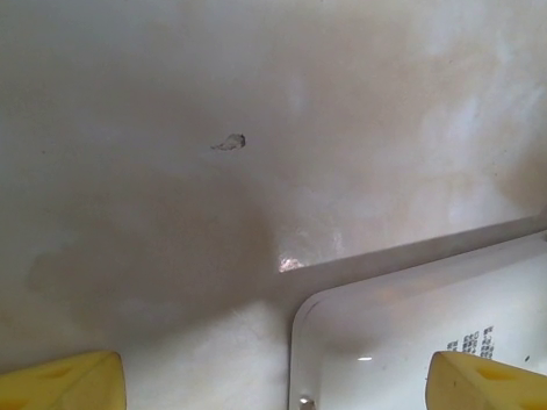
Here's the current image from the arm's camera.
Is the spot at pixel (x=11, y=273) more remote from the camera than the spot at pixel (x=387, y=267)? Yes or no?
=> No.
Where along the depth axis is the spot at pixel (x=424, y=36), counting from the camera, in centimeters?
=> 11.0 centimeters.
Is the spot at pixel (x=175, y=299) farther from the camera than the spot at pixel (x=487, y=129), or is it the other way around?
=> The spot at pixel (x=487, y=129).
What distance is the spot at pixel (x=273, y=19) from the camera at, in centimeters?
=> 8.9 centimeters.
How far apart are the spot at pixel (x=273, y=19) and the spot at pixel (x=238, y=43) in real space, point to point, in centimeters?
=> 0.9 centimeters.
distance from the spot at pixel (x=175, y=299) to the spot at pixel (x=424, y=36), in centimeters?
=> 8.4 centimeters.
